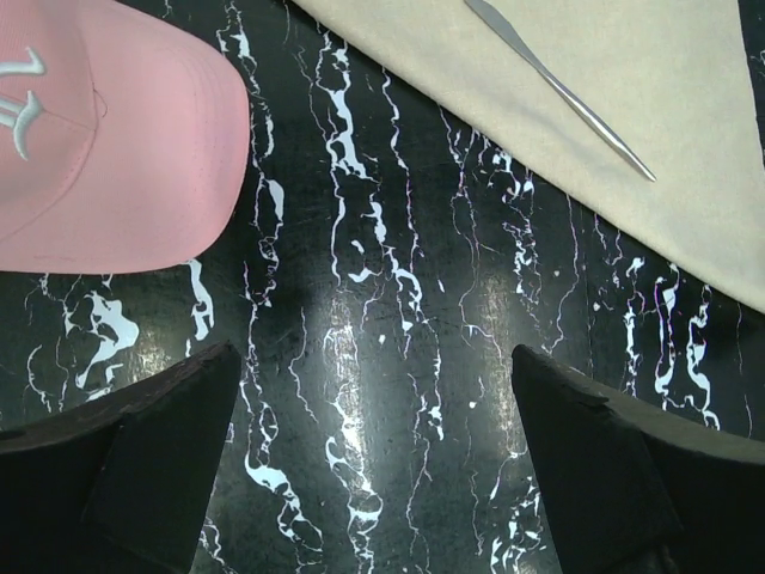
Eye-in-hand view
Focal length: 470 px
Q: Which is in closer range of the fingertips, the napkin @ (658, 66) or the thin shiny grey utensil?
A: the thin shiny grey utensil
Q: I need to know whether the pink cap is less than 8.2 centimetres from the hand's fingertips. True or false?
A: false
